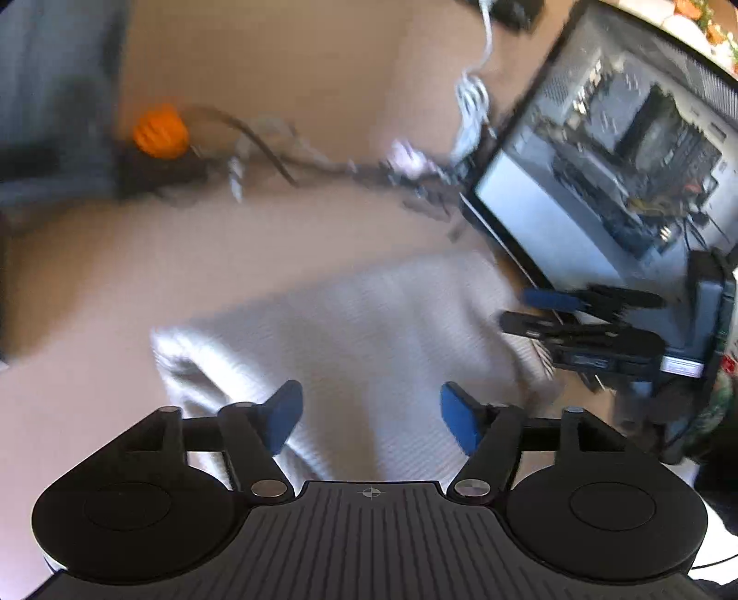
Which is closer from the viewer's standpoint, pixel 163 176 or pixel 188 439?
pixel 188 439

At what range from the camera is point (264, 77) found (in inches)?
12.51

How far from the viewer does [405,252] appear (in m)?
0.396

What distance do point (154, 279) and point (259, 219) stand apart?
132 millimetres

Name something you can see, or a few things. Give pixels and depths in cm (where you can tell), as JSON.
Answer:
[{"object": "open computer case", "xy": [623, 162], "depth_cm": 32.1}, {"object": "folded black-and-white striped garment", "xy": [369, 351]}]

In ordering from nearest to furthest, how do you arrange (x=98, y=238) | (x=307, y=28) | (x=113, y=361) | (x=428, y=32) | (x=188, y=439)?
(x=188, y=439) → (x=113, y=361) → (x=98, y=238) → (x=307, y=28) → (x=428, y=32)

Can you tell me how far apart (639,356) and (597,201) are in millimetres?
333

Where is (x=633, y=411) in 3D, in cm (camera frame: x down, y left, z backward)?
(8.5, -20.4, -20.2)

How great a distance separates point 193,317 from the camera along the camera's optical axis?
0.243m

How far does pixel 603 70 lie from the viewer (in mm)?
310

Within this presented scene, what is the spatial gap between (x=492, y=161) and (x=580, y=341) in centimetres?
36.4

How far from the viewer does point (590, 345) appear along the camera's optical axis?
0.611 ft

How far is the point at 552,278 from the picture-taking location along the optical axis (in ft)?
1.374

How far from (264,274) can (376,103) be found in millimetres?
283

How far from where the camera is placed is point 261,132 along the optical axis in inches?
13.62

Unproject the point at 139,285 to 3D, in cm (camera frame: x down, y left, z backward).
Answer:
(-1.4, 19.2, -23.8)

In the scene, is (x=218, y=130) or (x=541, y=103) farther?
(x=541, y=103)

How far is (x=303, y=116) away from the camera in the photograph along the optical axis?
1.245 feet
